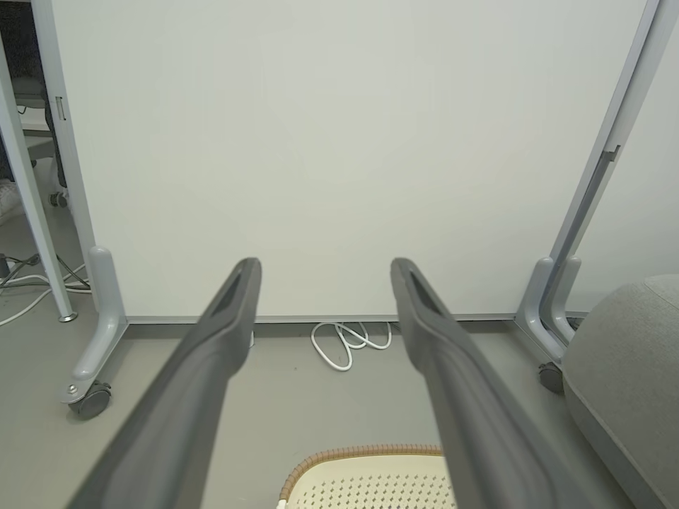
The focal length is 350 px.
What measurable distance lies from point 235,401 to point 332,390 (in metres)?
0.190

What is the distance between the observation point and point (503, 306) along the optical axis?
86.0cm

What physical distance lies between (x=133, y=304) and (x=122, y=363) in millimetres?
128

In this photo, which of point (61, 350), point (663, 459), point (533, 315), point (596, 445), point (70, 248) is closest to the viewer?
point (663, 459)

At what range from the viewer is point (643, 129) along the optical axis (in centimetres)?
68.2

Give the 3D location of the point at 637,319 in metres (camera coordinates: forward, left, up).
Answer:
(0.519, -0.454, -0.100)

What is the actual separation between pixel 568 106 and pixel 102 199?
87.5 cm

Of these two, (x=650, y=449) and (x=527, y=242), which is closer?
(x=650, y=449)

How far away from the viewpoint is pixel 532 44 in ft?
1.888

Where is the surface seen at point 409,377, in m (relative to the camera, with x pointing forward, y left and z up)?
(0.762, -0.151, -0.267)

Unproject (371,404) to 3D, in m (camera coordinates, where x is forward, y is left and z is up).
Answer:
(0.694, -0.063, -0.298)

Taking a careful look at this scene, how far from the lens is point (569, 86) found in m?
0.618

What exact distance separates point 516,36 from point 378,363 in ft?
2.258

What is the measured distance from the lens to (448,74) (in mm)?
582

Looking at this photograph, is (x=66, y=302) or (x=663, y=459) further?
(x=66, y=302)

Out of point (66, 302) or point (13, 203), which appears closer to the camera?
point (66, 302)

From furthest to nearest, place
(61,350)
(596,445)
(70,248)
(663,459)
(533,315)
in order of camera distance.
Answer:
(70,248) > (533,315) > (61,350) > (596,445) > (663,459)

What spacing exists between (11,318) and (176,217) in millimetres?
545

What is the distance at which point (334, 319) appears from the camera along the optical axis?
0.801m

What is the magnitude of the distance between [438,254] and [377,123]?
12.35 inches

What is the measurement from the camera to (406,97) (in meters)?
0.592

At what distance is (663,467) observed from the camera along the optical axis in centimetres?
44.7

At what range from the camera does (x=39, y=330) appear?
769 millimetres
